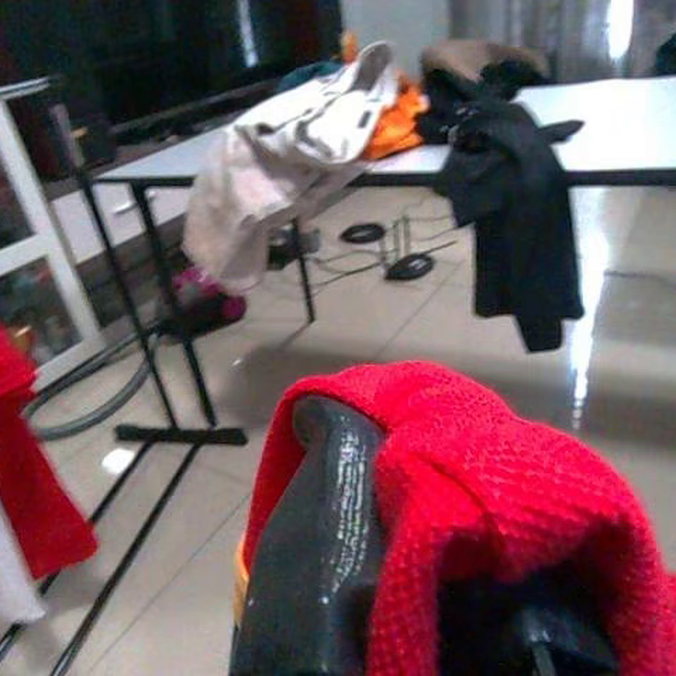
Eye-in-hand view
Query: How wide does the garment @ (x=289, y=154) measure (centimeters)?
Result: 18.8 cm
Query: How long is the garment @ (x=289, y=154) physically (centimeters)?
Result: 50.6 cm
